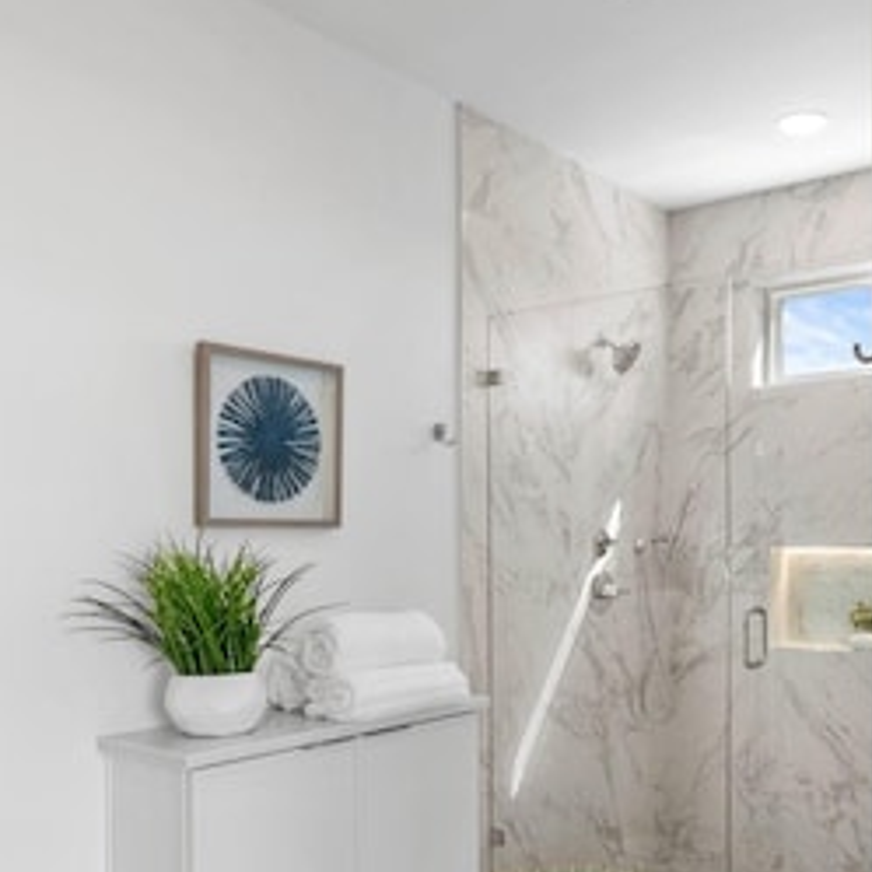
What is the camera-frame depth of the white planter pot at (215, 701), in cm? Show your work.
Opposite edges: (162, 706), (270, 704)
True span across the line of sight ≈ 23.4 cm
Span in pixels = √((270 - 162)² + (706 - 704)²) = 108 px
Focal length ≈ 1090 px
Depth = focal length × true span / span in pixels = 1090 × 23.4 / 108 = 236.2 cm
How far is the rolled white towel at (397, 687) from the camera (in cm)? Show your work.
Opposite edges: (304, 705), (467, 680)
True span across the line of sight ≈ 40.1 cm
Span in pixels = √((467 - 304)² + (705 - 680)²) = 165 px
Depth = focal length × true span / span in pixels = 1090 × 40.1 / 165 = 264.9 cm
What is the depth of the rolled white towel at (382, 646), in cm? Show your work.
Opposite edges: (298, 649), (444, 630)
True span across the line of sight ≈ 36.2 cm
Span in pixels = √((444 - 298)² + (649 - 630)²) = 147 px
Depth = focal length × true span / span in pixels = 1090 × 36.2 / 147 = 268.4 cm
